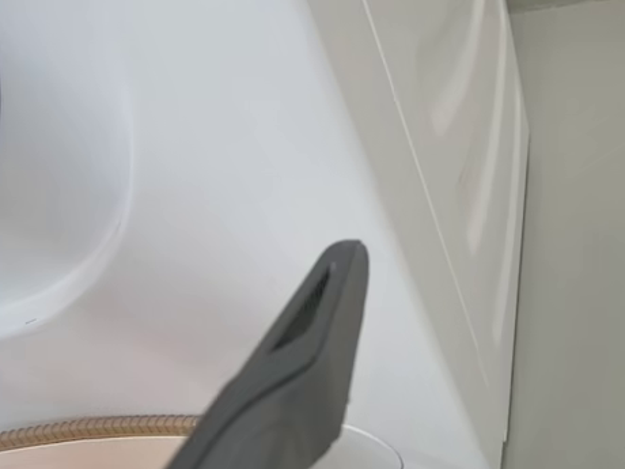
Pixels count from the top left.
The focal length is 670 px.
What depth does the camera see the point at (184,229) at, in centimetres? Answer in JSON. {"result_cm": 33.9}
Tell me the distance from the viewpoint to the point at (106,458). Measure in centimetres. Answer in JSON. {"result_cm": 50.3}
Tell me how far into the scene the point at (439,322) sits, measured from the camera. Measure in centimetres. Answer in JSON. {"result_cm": 35.7}
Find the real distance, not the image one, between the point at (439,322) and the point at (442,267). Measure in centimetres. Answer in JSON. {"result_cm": 3.1}
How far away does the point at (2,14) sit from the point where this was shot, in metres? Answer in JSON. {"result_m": 0.303}
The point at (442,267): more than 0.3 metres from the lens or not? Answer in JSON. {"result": true}
